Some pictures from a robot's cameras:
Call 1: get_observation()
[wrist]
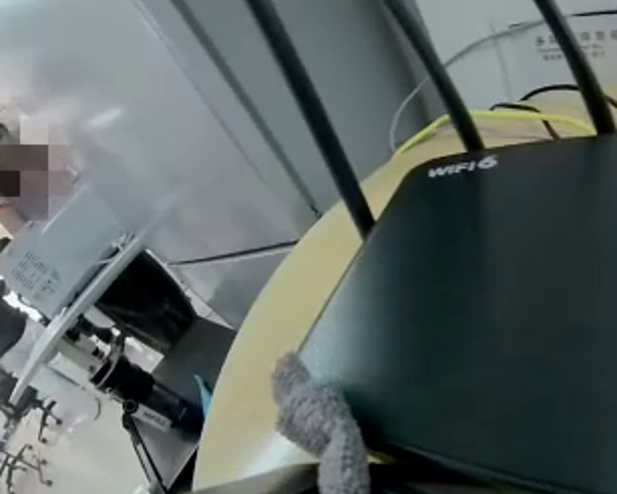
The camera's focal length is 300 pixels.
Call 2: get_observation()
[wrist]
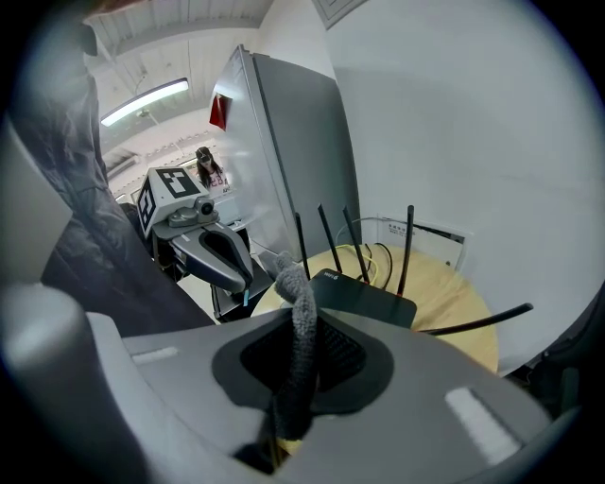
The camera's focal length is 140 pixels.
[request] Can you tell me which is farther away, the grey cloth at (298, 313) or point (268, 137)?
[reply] Point (268, 137).
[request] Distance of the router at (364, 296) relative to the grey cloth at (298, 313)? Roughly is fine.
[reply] 10 inches.
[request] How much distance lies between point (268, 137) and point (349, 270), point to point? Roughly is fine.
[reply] 19 inches.
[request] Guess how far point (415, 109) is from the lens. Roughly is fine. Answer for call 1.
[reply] 26 inches.
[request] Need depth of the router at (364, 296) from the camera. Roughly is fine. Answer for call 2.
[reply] 11 inches.
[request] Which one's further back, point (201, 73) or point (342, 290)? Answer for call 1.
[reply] Point (201, 73).
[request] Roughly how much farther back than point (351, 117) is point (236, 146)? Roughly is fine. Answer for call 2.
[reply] 3 inches.
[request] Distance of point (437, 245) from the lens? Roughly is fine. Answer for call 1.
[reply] 5 inches.
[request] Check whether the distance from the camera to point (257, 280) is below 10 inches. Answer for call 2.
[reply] No.
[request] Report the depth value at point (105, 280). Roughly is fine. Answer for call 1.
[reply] 32 inches.
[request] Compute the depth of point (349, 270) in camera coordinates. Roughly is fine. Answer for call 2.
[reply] 17 inches.
